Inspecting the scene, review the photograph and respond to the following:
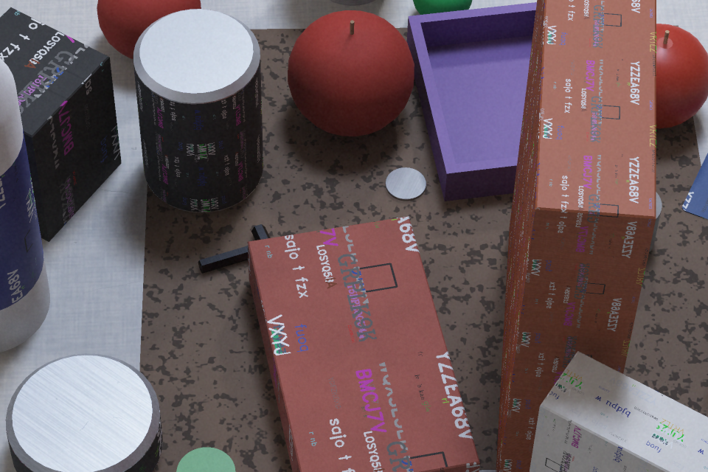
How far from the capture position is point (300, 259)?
1232 mm

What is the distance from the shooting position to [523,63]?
1376mm

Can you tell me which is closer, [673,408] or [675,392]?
[673,408]

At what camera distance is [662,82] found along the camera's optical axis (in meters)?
1.302

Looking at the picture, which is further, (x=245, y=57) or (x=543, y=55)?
(x=245, y=57)

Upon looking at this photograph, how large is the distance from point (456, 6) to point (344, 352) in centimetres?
28.9

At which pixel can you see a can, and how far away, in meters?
(85,418), 1.168 meters

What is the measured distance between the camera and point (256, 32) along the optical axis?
139.3 centimetres

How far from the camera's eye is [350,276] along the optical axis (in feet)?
4.020

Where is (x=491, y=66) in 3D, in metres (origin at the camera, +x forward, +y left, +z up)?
(1.374, -0.089, 0.110)

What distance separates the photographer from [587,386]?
1.013 metres

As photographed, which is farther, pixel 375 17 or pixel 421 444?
pixel 375 17

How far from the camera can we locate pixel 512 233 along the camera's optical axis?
1.237 m

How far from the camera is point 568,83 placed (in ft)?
3.292

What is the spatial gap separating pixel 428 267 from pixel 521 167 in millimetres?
124

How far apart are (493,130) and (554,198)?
0.383 metres

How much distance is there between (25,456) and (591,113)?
376mm

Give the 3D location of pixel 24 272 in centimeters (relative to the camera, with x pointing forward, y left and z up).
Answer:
(119.8, 18.6, -2.1)

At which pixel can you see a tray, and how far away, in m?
[473,94], 1.359 m
